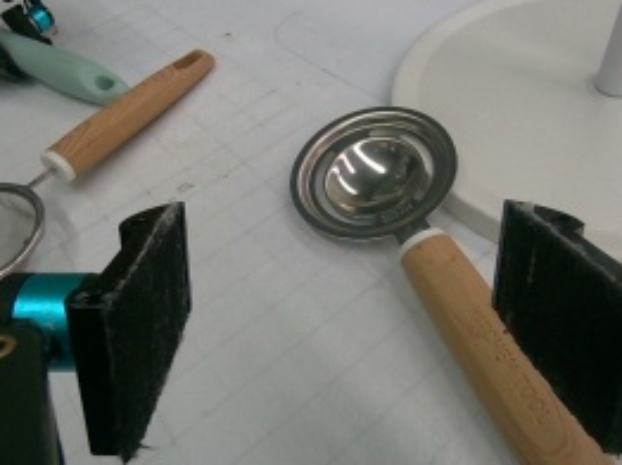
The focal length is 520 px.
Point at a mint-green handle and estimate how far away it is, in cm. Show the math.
Position in the image: (77, 77)
Opposite edges: (47, 84), (64, 50)
Size in the image = sqrt((64 - 47)**2 + (84 - 50)**2) = 38 px
Real size ~ 2.4 cm
Distance from the camera = focal length * real size / size in the image = 520 * 2.4 / 38 = 32.8 cm
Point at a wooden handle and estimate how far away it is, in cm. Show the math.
Position in the image: (89, 143)
Opposite edges: (119, 98), (142, 128)
Size in the image = sqrt((142 - 119)**2 + (128 - 98)**2) = 38 px
Real size ~ 2.0 cm
Distance from the camera = focal length * real size / size in the image = 520 * 2.0 / 38 = 27.4 cm
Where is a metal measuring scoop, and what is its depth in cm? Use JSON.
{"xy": [376, 167], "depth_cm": 22.9}
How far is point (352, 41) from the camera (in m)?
0.32
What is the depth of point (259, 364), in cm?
18.9
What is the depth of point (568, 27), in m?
0.28
